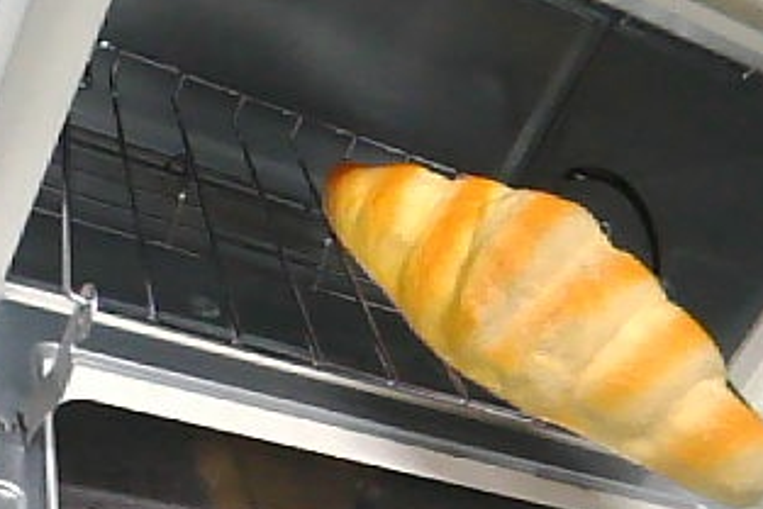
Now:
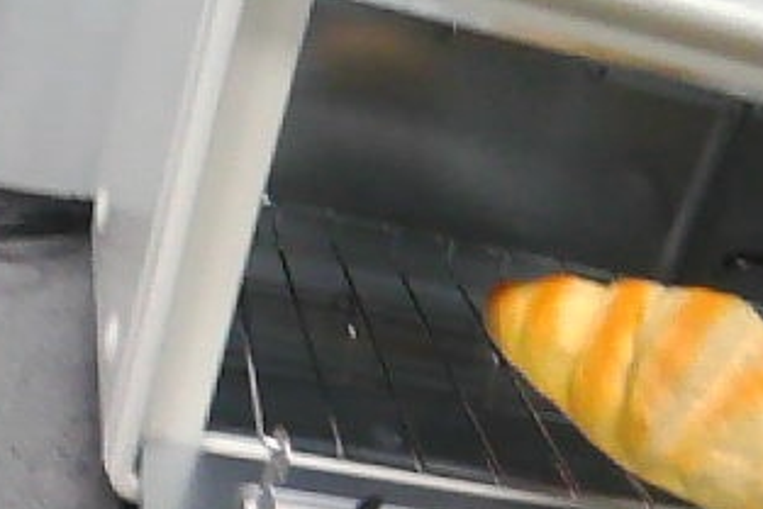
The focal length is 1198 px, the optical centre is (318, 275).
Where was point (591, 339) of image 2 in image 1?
[429, 230]
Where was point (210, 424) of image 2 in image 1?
[12, 274]
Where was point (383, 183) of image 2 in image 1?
[234, 47]
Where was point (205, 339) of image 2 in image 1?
[16, 176]
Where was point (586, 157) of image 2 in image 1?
[445, 48]
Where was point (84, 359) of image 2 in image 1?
out of view
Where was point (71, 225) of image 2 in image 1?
out of view
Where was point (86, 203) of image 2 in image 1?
out of view
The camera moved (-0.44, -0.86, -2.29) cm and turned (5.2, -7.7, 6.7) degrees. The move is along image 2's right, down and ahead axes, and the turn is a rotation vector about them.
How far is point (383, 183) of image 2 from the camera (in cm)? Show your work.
In image 1: (234, 47)
Lens distortion: small
Without the rotation = (234, 47) rotated by (-5.2, 7.7, -6.7) degrees = (376, 160)
Shift in y = 160 - 183 = -23 px
Pixels from centre = 160 - 275 = -115 px
Depth = (focal length * move down - pixels from centre * move ahead) / shift = (1198 * (-0.86) - (-115) * (-2.29)) / (-23) = (-1030.28 - 263.35) / (-23) = -1293.63 / (-23) = 56.2 cm
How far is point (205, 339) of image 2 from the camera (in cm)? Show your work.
In image 1: (16, 176)
Lens distortion: small
Without the rotation = (16, 176) rotated by (-5.2, 7.7, -6.7) degrees = (180, 312)
Shift in y = 312 - 339 = -27 px
Pixels from centre = 312 - 275 = 37 px
Depth = (focal length * move down - pixels from centre * move ahead) / shift = (1198 * (-0.86) - 37 * (-2.29)) / (-27) = (-1030.28 - (-84.73)) / (-27) = -945.55 / (-27) = 35.0 cm
